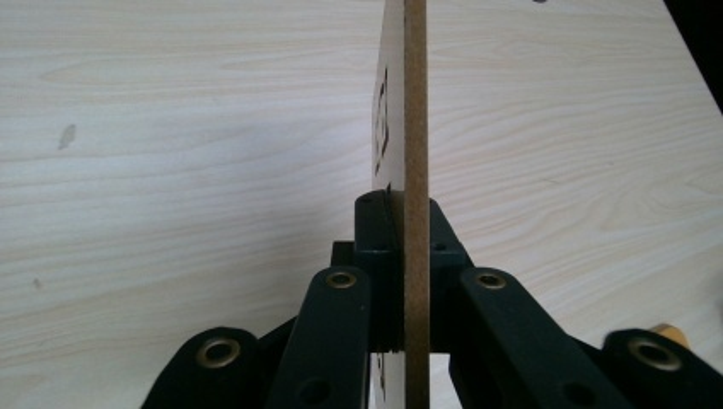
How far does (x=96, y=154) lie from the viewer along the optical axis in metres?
0.208

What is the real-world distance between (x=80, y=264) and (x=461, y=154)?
26.5 cm

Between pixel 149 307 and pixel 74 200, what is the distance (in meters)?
0.071

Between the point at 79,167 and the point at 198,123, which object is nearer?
the point at 79,167

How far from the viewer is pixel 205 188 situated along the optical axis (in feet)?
0.734

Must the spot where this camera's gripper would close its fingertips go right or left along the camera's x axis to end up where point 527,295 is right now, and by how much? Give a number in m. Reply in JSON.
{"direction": "right", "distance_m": 0.022}

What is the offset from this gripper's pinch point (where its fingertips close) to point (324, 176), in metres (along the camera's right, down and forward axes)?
(-0.035, -0.027, 0.141)

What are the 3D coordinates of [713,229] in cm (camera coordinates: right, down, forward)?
(38.9, 2.7, 40.6)

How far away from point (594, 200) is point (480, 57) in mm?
173

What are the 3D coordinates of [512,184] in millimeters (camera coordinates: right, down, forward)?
(129, -17, 316)

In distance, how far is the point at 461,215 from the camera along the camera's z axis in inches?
11.31

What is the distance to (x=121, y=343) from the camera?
0.188 meters

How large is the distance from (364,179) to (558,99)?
0.788ft

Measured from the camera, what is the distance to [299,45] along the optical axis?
0.909ft

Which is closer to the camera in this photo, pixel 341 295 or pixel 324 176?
pixel 341 295

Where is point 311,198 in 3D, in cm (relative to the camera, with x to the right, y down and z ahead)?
(-3.4, -0.4, 24.7)

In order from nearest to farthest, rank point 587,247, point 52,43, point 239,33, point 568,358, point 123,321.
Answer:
point 568,358 < point 123,321 < point 52,43 < point 239,33 < point 587,247

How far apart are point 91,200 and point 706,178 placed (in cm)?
59.7

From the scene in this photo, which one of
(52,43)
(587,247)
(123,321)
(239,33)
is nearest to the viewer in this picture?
(123,321)

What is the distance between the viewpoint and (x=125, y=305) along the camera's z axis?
193mm

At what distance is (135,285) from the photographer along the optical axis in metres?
0.197

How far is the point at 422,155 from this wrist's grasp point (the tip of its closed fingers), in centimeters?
4.4

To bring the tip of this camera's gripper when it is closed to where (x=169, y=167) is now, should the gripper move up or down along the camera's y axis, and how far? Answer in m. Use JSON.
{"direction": "up", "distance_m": 0.030}

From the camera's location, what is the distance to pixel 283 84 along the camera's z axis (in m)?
0.263

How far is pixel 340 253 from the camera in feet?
0.315

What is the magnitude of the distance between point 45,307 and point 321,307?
19.0 centimetres

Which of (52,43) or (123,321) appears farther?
(52,43)
